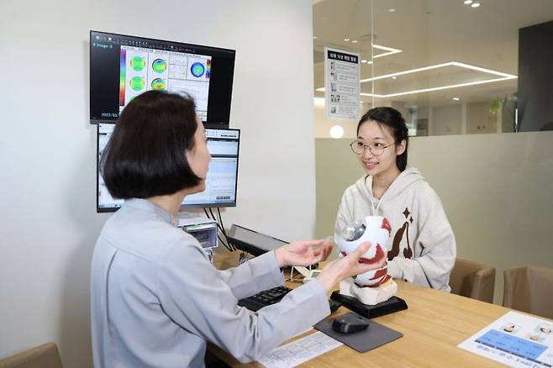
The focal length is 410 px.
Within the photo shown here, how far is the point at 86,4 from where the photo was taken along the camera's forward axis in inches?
67.2

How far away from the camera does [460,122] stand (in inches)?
112

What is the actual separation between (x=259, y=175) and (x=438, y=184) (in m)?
1.52

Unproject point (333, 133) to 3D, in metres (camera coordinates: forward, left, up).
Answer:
(3.39, -0.47, 0.42)

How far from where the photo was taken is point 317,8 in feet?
11.6

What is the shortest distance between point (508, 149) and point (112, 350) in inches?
102

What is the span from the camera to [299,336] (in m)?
1.13

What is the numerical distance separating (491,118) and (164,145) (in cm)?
246

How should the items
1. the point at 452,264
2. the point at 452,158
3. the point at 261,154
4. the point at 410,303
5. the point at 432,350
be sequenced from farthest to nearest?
the point at 452,158
the point at 261,154
the point at 452,264
the point at 410,303
the point at 432,350

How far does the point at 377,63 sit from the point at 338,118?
30.4 inches

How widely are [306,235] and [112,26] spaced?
1.52 m

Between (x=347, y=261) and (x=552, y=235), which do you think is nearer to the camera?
(x=347, y=261)

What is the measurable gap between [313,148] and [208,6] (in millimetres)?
981

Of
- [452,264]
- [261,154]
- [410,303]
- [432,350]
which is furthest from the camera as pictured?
[261,154]

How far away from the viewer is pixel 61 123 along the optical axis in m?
1.66

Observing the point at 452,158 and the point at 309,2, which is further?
the point at 452,158

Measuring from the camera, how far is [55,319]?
1688mm

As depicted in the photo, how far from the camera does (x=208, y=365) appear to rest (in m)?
1.42

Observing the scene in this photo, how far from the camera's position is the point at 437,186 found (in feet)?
10.0

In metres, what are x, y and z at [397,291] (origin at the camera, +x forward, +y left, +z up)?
(1.44, -0.43, -0.38)

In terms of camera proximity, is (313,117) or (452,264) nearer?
(452,264)

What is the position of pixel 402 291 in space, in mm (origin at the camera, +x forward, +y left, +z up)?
(1451, -449, -383)

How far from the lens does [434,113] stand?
296cm
